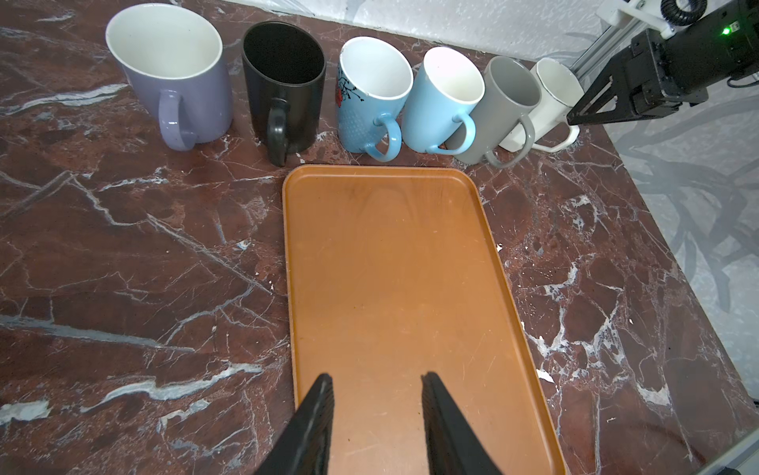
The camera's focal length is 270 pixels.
To shift the view from the white mug at (562, 91) toward the black mug at (283, 55), should the camera pan right or left? Format: JSON
Answer:
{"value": "left"}
If a cloth is pulled across the picture starting from the left edge, which gets covered first: the white mug at (562, 91) or the plain blue mug at (433, 116)? Format: JSON
Answer:
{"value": "the plain blue mug"}
Would a person facing the camera see the lilac mug at (164, 43) to the right of the plain blue mug at (433, 116)? Format: JSON
Answer:
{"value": "yes"}
